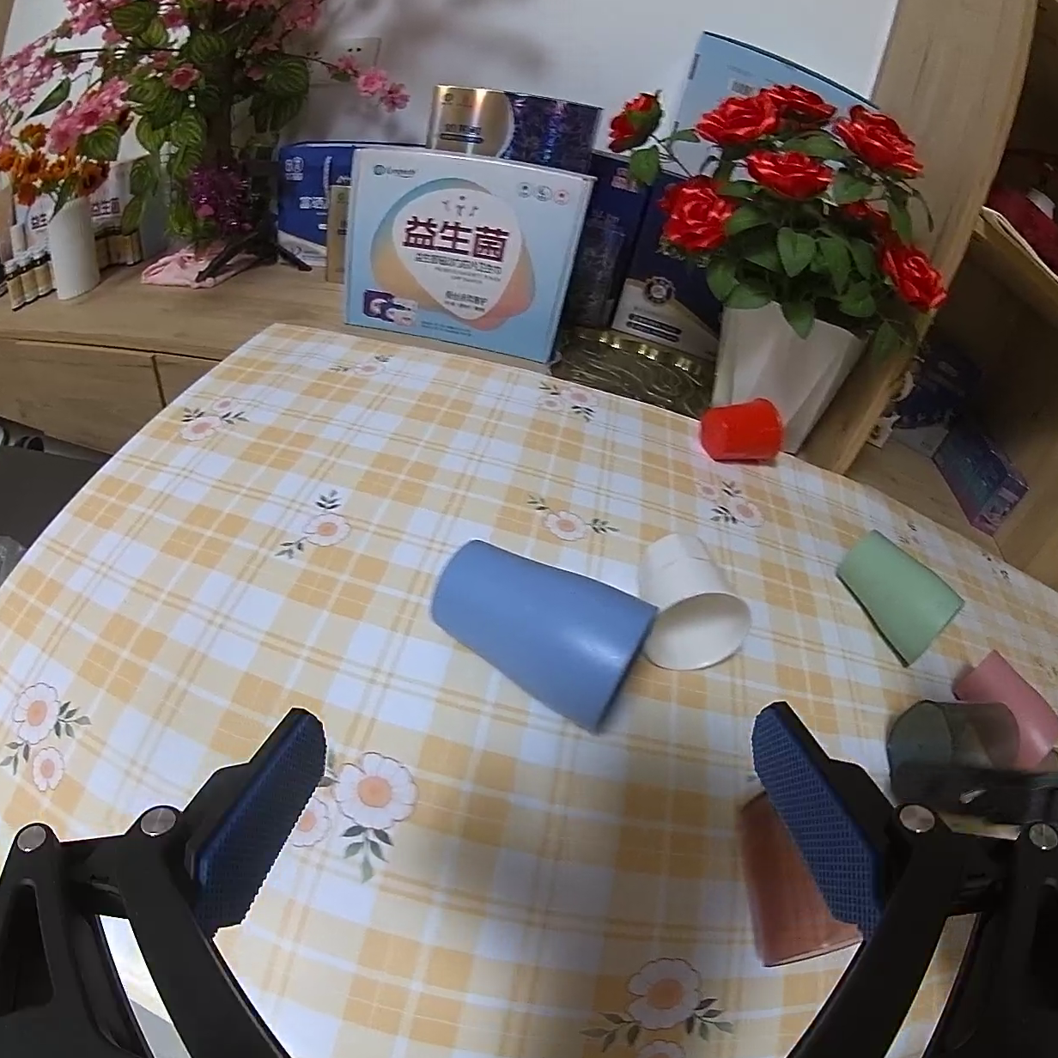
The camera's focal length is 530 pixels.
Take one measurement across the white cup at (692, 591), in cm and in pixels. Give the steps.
Real size ≈ 8.2 cm
Edge pixels: (687, 535), (701, 669)
Size in the image = √((701 − 687)² + (669 − 535)²) = 135 px
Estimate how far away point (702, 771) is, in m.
0.26
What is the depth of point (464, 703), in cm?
26.5
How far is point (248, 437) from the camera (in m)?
0.37
